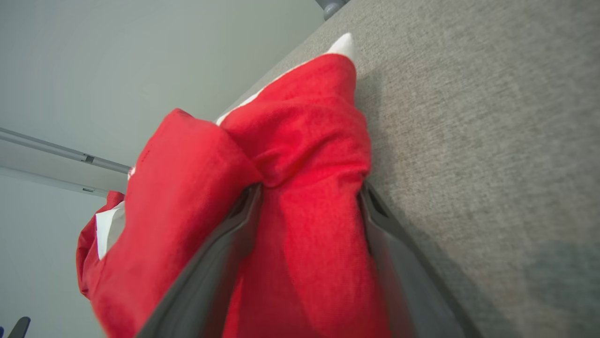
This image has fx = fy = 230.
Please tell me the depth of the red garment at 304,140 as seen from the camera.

10.3 centimeters.

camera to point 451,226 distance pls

7.7 centimeters.

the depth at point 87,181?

75.6 centimeters.

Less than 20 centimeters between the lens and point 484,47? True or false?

True.

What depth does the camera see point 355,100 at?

12.5 centimeters.

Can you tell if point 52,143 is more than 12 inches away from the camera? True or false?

True.

